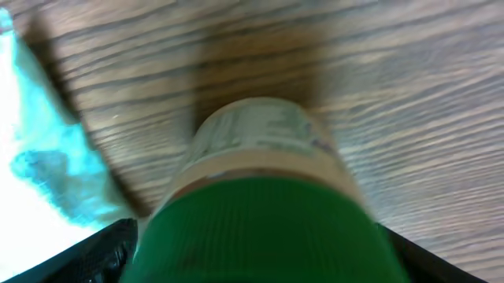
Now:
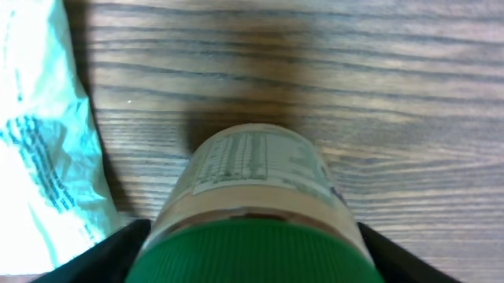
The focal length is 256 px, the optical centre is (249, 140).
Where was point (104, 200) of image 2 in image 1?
[121, 209]
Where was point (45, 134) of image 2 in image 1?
[49, 164]
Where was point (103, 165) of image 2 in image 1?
[113, 180]
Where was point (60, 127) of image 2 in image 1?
[59, 156]
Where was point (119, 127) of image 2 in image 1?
[115, 142]
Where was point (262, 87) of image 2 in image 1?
[226, 67]
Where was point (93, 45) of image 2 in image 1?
[67, 76]
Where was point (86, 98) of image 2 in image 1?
[76, 124]
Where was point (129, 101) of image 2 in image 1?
[114, 117]
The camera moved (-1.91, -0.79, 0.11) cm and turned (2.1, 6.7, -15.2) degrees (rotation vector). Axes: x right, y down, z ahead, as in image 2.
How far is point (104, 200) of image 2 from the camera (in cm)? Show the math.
Same point in image 1: (121, 209)
Lens distortion: small
Without the rotation = (121, 209) rotated by (-2.1, -6.7, 15.2) degrees = (63, 181)
Disparity in x = 63 - 104 = -41 px
Pixels from centre = 63 - 249 = -186 px
Depth = (focal length * move right - pixels from centre * move ahead) / disparity = (256 * (-1.91) - (-186) * 0.11) / (-41) = (-488.96 - (-20.46)) / (-41) = -468.5 / (-41) = 11.4 cm
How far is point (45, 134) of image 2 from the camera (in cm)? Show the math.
Same point in image 1: (49, 164)
Lens distortion: small
Without the rotation = (49, 164) rotated by (-2.1, -6.7, 15.2) degrees = (-5, 113)
Disparity in x = -5 - 45 = -50 px
Pixels from centre = -5 - 249 = -254 px
Depth = (focal length * move right - pixels from centre * move ahead) / disparity = (256 * (-1.91) - (-254) * 0.11) / (-50) = (-488.96 - (-27.94)) / (-50) = -461.02 / (-50) = 9.2 cm
